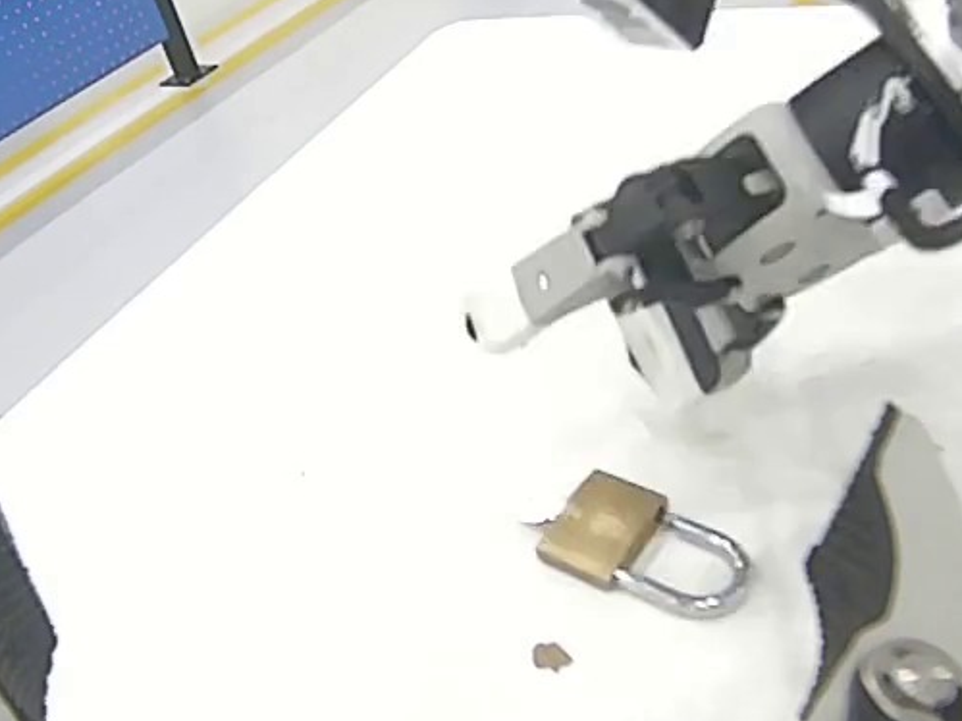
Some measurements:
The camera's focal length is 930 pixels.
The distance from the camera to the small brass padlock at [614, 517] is 0.35 metres.
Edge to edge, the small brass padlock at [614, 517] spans 0.04 metres.
